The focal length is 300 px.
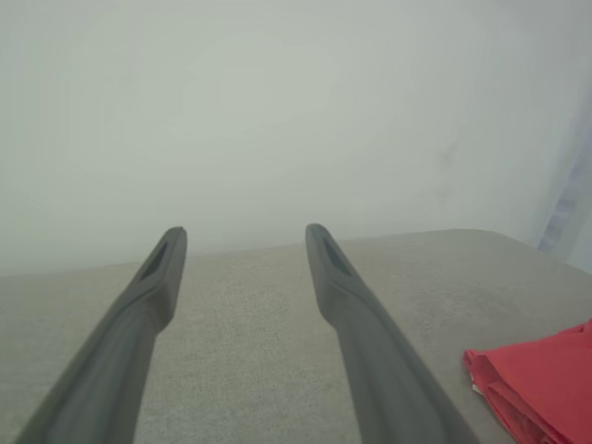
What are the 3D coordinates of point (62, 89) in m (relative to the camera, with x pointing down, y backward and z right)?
(-0.216, -0.435, -0.377)

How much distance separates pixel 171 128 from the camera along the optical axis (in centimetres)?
52.2

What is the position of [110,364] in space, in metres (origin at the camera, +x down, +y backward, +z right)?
(0.029, -0.057, -0.037)

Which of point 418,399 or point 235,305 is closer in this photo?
point 418,399

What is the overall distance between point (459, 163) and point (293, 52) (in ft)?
1.719

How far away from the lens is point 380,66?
63.6 cm

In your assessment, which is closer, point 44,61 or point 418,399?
point 418,399

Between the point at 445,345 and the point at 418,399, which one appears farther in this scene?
the point at 445,345

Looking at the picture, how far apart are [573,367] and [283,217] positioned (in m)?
0.504

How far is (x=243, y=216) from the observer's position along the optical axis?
64.2cm

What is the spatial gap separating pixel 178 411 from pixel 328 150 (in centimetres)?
55.3

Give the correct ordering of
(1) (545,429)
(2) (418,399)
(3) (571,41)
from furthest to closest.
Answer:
(3) (571,41), (1) (545,429), (2) (418,399)

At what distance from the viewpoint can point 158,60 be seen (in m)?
0.475

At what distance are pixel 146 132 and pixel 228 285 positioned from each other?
0.326 m

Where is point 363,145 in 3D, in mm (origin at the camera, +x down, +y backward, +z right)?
(-173, -691, 148)

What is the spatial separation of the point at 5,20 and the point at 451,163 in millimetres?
944

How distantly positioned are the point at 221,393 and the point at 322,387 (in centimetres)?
8.4

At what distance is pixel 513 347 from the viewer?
28.3cm

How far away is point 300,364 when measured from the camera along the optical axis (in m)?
0.281

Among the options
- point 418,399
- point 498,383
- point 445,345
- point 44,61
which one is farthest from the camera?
point 44,61

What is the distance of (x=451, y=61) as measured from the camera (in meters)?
0.698

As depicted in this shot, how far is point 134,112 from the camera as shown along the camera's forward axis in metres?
0.489

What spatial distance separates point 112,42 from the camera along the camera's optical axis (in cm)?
44.0
